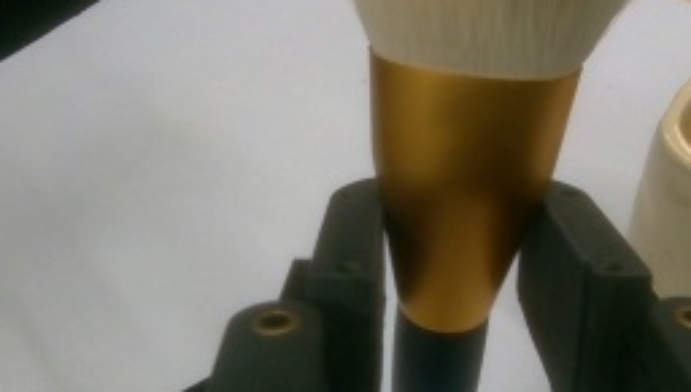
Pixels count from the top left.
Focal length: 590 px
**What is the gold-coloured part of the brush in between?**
The two gripper jaws.

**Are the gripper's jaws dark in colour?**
Yes, they are dark.

**Please tell me the depth of the makeup brush at (465,198) as seen from the camera. Answer in millimeters. Return JSON.**
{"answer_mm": 75}

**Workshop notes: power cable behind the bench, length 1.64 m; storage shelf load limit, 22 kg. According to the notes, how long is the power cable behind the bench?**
The power cable behind the bench is 1.64 m long.

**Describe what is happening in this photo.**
A dark gripper has its two jaws around a brush with pale bristles, a gold-coloured metal collar and a dark handle. Behind it is a plain whitish surface. Part of a cream-coloured, rounded object shows at the right edge.

